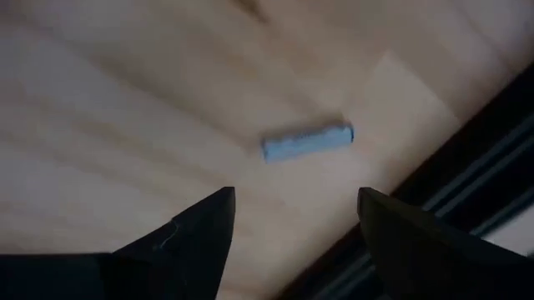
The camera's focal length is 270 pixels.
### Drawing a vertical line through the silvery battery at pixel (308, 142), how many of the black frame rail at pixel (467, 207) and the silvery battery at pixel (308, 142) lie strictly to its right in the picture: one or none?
one

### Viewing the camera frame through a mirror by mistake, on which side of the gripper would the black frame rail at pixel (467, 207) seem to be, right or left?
left

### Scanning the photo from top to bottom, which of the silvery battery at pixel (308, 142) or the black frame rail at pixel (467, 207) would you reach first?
the silvery battery

